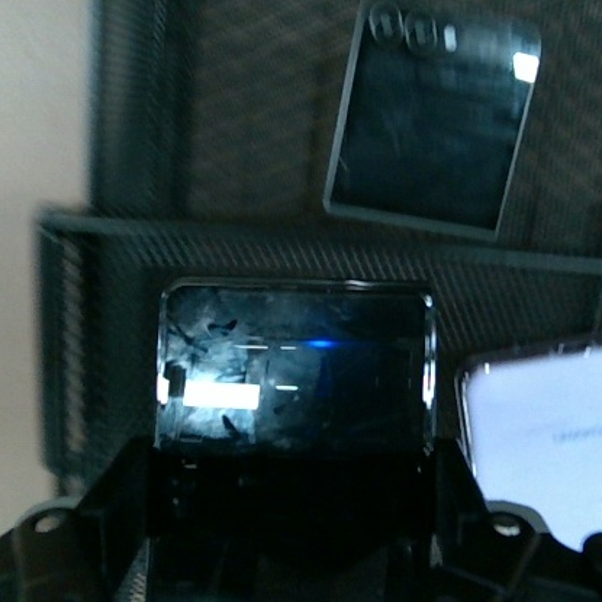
Question: From this photo, how wide is the phone at pixel 440,79? Answer in a sentence.
Answer: A gripper closing on the phone at pixel 440,79 needs an opening of about 0.071 m.

